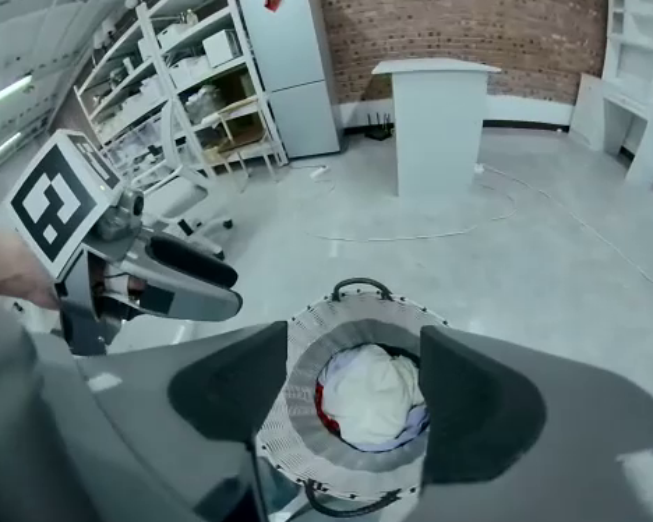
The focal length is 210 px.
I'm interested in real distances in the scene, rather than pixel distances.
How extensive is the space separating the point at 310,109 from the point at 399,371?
70.35 inches

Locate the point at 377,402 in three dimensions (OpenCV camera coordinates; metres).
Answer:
(0.124, 0.384, 0.515)

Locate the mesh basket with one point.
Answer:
[276, 416]

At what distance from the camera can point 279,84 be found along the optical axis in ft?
4.217

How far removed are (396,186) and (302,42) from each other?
4.108 feet

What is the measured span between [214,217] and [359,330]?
1.513 metres

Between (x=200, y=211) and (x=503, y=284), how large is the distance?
2169 mm

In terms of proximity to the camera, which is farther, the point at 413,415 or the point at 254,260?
the point at 254,260

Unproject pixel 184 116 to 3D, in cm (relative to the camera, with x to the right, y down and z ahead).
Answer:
(-145.8, -134.1, 160.2)

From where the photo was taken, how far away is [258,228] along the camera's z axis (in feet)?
4.410

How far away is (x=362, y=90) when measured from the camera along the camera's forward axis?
1.639 meters

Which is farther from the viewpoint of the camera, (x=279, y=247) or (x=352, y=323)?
(x=279, y=247)

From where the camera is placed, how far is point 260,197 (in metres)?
1.581

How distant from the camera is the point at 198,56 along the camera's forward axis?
116.0 cm

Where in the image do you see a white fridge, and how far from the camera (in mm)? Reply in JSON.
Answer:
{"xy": [295, 70], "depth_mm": 1183}

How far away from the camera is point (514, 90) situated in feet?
3.809

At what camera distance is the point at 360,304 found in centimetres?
48.0

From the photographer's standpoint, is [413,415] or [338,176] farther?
[338,176]

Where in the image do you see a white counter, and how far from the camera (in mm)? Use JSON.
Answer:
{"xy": [440, 126], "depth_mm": 791}

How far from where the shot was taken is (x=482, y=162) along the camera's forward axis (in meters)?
1.204
